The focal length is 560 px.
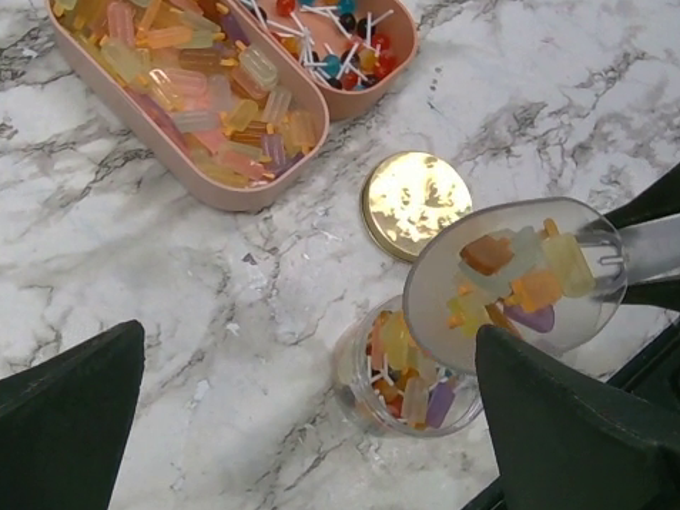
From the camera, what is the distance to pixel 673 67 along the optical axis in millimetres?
543

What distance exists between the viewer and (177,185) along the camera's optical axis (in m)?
0.36

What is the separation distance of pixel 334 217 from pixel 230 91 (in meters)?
0.11

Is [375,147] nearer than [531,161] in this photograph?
Yes

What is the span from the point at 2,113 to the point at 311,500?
306 millimetres

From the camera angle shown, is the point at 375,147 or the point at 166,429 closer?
the point at 166,429

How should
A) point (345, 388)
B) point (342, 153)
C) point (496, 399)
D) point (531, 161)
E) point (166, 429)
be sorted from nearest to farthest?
point (496, 399) < point (166, 429) < point (345, 388) < point (342, 153) < point (531, 161)

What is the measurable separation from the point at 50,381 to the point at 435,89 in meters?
0.40

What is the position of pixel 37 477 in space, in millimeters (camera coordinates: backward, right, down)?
(-94, -52, 38)

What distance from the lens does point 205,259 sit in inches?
14.00

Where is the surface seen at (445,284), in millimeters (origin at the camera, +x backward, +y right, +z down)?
(-208, 39, 11)

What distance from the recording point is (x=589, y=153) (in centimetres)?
47.8

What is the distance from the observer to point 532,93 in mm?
479

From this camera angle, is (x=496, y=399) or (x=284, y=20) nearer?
(x=496, y=399)

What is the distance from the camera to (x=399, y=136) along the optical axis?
0.43 metres

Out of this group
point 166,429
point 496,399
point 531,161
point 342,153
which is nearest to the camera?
point 496,399

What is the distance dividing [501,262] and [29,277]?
0.27 meters

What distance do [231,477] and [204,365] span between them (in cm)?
6.8

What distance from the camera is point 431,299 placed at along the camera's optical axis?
20.6cm

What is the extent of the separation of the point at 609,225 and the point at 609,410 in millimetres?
168

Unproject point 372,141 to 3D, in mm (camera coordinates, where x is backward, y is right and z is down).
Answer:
(-418, 24, -84)

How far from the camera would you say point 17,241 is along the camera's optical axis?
12.84 inches

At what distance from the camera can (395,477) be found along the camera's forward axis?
1.148ft
